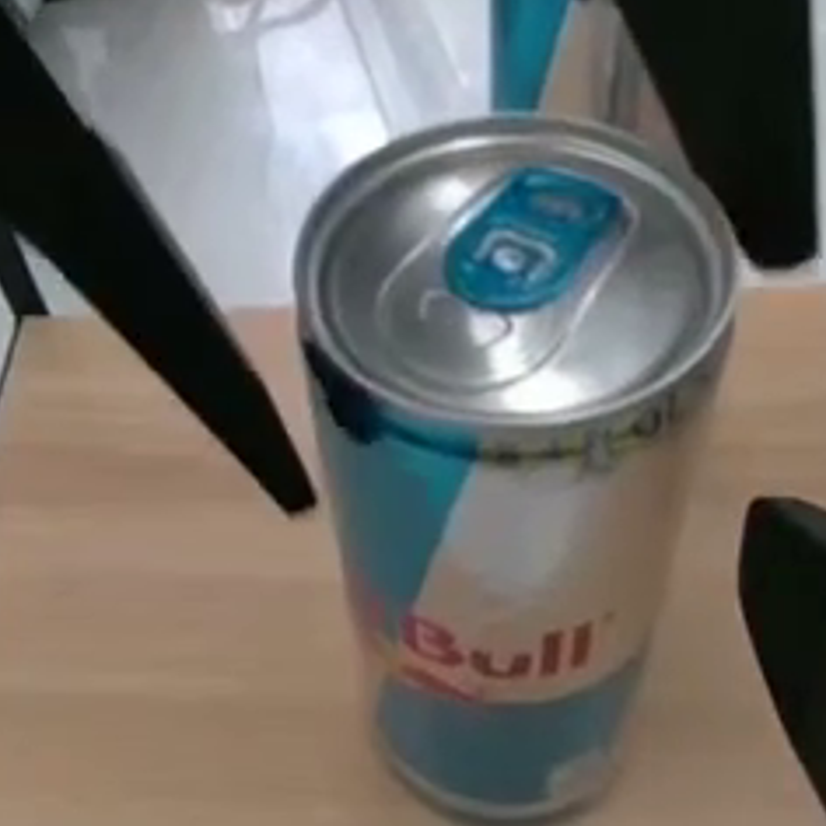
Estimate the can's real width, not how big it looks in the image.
~0.046 metres

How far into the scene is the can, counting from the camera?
~0.128 metres

